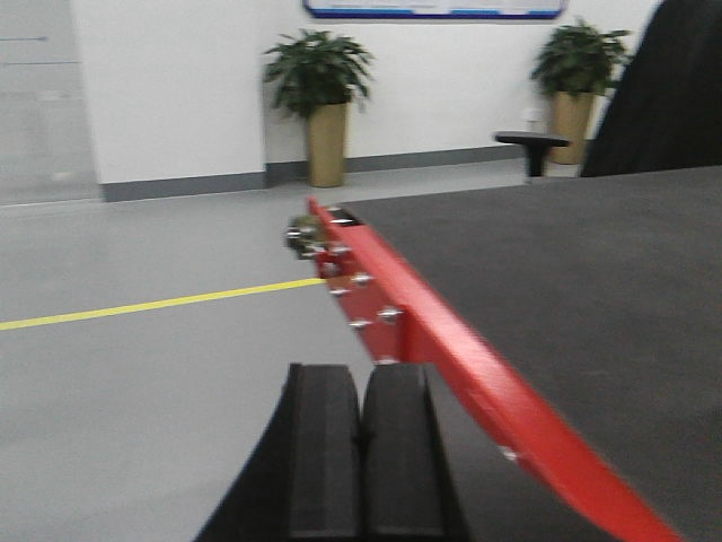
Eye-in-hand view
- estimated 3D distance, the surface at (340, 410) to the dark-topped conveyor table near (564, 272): 22.0 inches.
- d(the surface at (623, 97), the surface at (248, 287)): 58.2 inches.
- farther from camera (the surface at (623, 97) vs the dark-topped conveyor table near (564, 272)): The surface at (623, 97).
